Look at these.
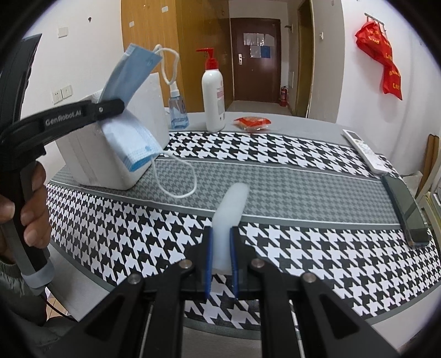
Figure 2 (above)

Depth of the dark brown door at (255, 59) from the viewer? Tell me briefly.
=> 9.0 feet, roughly.
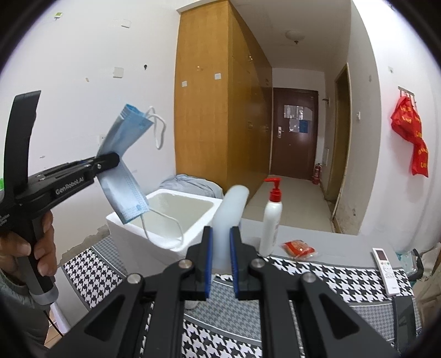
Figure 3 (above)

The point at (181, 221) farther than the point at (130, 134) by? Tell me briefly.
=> 0.7 feet more distance.
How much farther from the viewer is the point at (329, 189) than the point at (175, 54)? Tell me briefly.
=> Looks like 3.5 feet.
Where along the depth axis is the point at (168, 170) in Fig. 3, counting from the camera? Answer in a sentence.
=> It's 5.4 feet away.
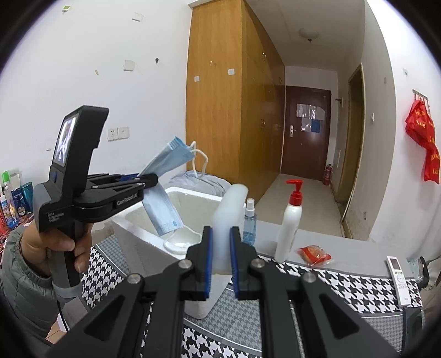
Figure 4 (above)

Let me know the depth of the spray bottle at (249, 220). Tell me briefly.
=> Looks like 1.3 feet.
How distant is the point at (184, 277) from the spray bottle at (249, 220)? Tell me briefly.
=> Approximately 1.2 feet.
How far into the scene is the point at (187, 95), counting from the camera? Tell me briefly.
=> Somewhere near 4.9 feet.
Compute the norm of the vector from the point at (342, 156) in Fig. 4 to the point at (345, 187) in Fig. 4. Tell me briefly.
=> approx 1.8 feet
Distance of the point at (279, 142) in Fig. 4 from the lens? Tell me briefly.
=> Depth: 10.2 feet.
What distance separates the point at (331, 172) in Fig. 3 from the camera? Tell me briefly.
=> Somewhere near 7.6 feet.
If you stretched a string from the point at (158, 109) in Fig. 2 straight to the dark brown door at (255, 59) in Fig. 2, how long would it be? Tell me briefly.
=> approx 12.0 feet
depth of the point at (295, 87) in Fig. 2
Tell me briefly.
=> Maybe 7.4 feet.
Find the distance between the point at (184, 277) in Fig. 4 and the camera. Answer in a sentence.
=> That's 0.2 feet.
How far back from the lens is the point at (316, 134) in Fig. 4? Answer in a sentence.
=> The camera is 10.2 feet from the point at (316, 134) in Fig. 4.
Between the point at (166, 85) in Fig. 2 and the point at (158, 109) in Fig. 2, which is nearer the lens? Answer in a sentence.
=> The point at (158, 109) in Fig. 2 is nearer.
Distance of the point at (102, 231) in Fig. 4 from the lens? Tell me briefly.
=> Roughly 3.3 feet from the viewpoint.
